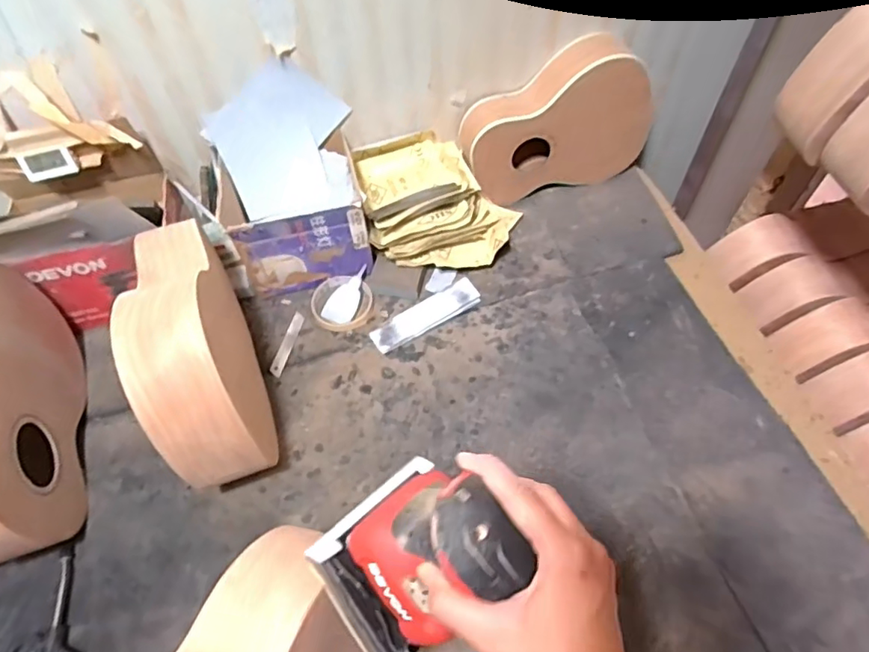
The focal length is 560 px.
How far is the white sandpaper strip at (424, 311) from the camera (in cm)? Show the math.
Opposite edges: (375, 345), (475, 287)
Real size ≈ 15.6 cm
Size in the image = √((475 - 375)² + (345 - 287)²) = 116 px
Depth = focal length · real size / size in the image = 560 · 15.6 / 116 = 75.3 cm
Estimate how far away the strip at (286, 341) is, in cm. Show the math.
Opposite edges: (301, 314), (273, 376)
Real size ≈ 9.1 cm
Size in the image = √((301 - 273)² + (376 - 314)²) = 68 px
Depth = focal length · real size / size in the image = 560 · 9.1 / 68 = 74.9 cm
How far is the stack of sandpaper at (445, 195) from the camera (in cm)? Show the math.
Opposite edges: (365, 212), (521, 212)
Real size ≈ 22.6 cm
Size in the image = 521 - 365 = 156 px
Depth = focal length · real size / size in the image = 560 · 22.6 / 156 = 81.1 cm
